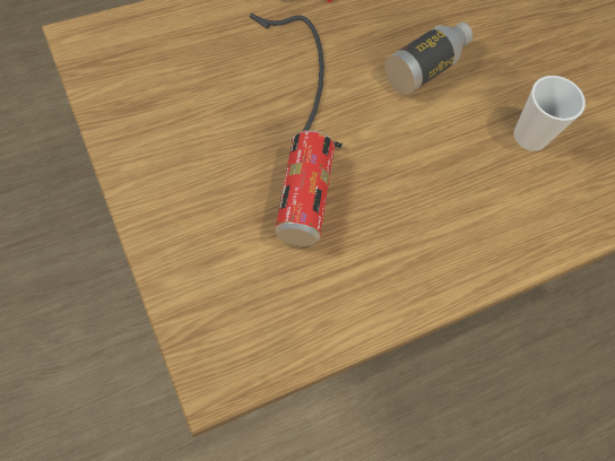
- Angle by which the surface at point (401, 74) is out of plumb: 0°
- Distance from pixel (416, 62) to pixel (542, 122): 175 mm
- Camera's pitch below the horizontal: 64°
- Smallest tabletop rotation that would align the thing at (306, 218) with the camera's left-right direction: 81°
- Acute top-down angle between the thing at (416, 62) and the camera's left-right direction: 40°
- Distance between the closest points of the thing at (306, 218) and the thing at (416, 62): 143 mm
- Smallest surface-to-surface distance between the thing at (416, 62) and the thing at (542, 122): 113 mm
